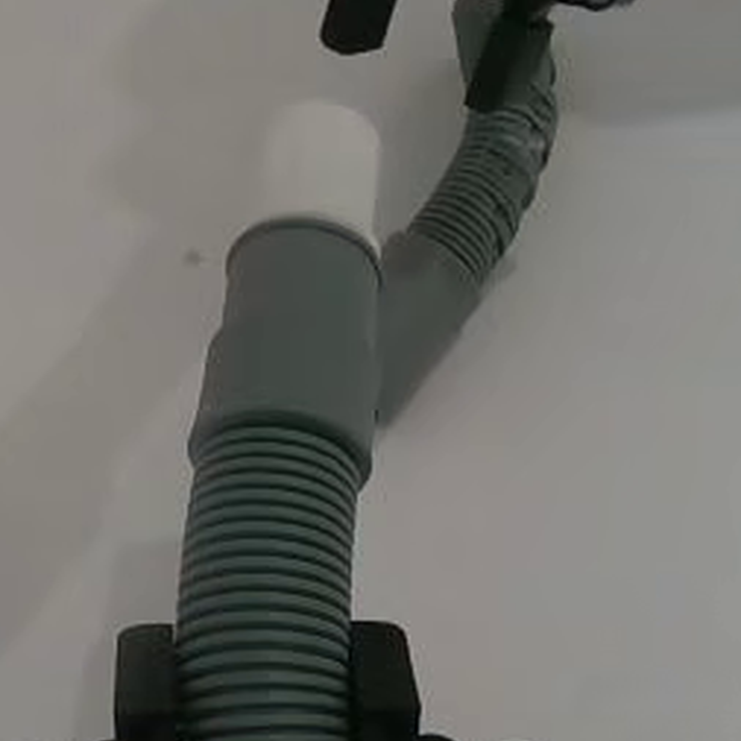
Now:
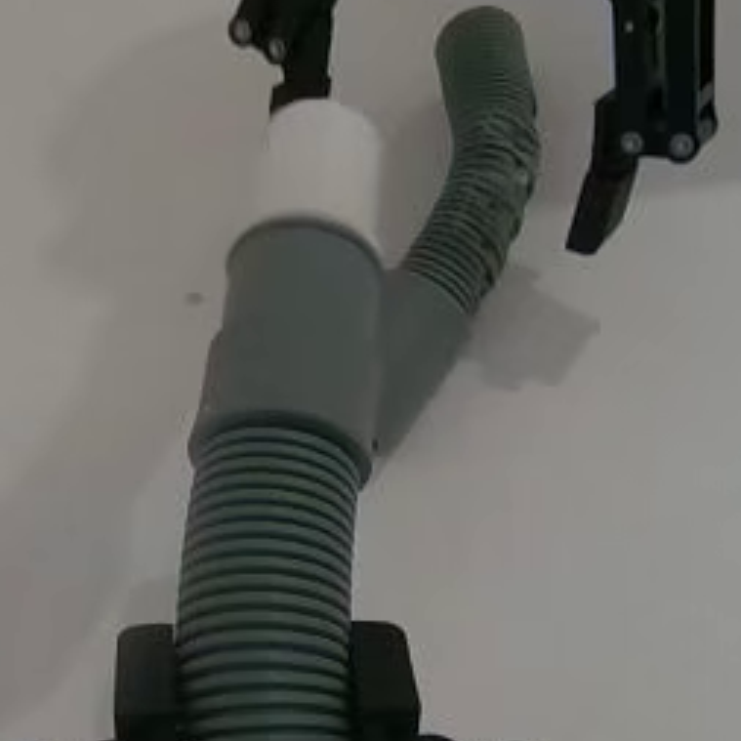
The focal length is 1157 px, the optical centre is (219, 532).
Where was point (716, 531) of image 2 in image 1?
[723, 512]
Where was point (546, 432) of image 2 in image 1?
[552, 403]
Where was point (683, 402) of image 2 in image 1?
[695, 380]
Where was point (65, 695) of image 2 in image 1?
[39, 650]
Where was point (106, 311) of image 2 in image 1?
[101, 260]
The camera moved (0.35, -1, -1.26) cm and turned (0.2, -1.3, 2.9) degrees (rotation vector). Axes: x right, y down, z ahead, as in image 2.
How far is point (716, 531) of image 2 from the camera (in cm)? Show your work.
In image 1: (723, 512)
Lens distortion: small
Without the rotation = (723, 512) rotated by (-0.2, 1.3, -2.9) degrees = (753, 489)
Disparity in y = 489 - 531 = -42 px
Pixels from centre = 489 - 532 = -43 px
Depth = (focal length * move down - pixels from centre * move ahead) / disparity = (1157 * (-1) - (-43) * (-1.26)) / (-42) = (-1157 - 54.18) / (-42) = -1211.18 / (-42) = 28.8 cm
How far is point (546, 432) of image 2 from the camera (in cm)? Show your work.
In image 1: (552, 403)
Lens distortion: small
Without the rotation = (552, 403) rotated by (-0.2, 1.3, -2.9) degrees = (574, 389)
Disparity in y = 389 - 432 = -43 px
Pixels from centre = 389 - 532 = -143 px
Depth = (focal length * move down - pixels from centre * move ahead) / disparity = (1157 * (-1) - (-143) * (-1.26)) / (-43) = (-1157 - 180.18) / (-43) = -1337.18 / (-43) = 31.1 cm
